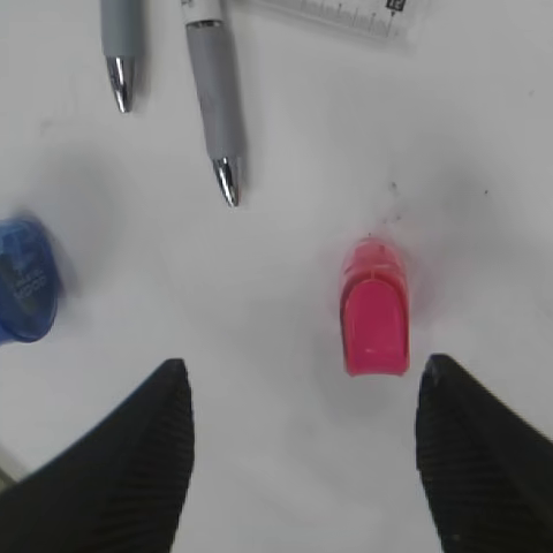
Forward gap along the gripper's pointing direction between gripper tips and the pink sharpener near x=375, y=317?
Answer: Only counting the approach direction, the pink sharpener near x=375, y=317 is forward of the fingertip plane by 3 cm.
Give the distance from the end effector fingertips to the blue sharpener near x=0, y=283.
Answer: The blue sharpener near x=0, y=283 lies roughly 11 cm from the fingertips.
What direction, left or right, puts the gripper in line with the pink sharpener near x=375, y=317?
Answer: To bring the tool in line with the pink sharpener near x=375, y=317, nudge it right.
